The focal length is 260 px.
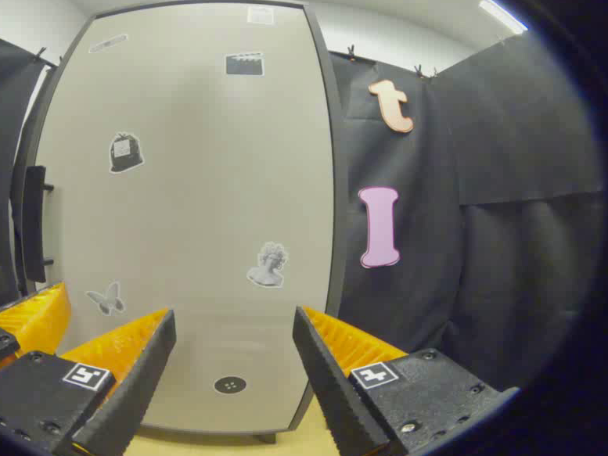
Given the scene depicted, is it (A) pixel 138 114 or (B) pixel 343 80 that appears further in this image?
(B) pixel 343 80

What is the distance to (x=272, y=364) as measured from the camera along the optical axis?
0.267 meters

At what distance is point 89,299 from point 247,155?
26.3cm

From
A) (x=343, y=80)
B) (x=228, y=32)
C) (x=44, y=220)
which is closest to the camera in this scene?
(x=44, y=220)

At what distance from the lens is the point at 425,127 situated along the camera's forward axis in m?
0.881

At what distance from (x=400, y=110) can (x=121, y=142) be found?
973mm

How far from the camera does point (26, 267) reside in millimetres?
142

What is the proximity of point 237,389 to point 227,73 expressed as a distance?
0.447 metres

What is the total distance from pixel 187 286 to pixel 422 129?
102.9 cm

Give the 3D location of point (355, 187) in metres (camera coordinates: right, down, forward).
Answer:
(0.183, -0.153, 0.851)

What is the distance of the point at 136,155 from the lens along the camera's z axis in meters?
0.208

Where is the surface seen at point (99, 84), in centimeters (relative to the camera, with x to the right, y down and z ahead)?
(-23.3, -20.4, 18.3)

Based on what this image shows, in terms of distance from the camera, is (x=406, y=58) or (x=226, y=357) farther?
(x=406, y=58)

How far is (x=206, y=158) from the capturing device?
22.9 cm

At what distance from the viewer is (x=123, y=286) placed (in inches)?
8.40

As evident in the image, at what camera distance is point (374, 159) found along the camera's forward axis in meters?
0.851

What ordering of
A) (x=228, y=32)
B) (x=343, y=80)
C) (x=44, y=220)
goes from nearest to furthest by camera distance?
(x=44, y=220), (x=228, y=32), (x=343, y=80)

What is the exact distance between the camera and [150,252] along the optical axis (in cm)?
22.0

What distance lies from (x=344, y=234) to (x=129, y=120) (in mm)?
274

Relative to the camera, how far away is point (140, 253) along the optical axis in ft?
0.712

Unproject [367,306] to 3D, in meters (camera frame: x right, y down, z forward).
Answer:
(0.270, 0.351, 0.951)

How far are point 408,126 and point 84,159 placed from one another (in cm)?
101.5

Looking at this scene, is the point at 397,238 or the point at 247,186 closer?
the point at 247,186
